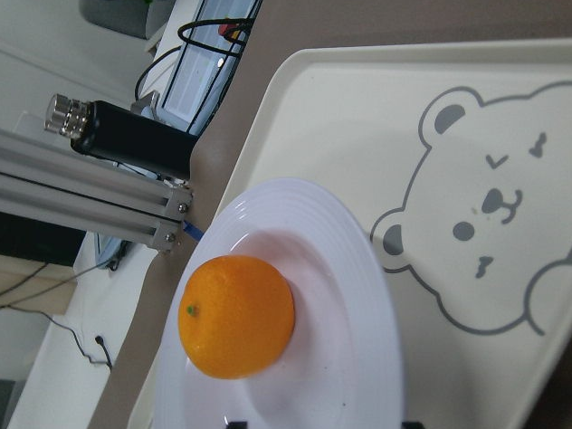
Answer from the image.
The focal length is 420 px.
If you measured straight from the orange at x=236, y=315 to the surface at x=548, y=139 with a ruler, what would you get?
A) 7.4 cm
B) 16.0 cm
B)
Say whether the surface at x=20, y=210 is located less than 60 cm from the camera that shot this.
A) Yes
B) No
A)
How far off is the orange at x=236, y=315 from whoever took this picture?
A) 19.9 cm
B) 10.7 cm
A)
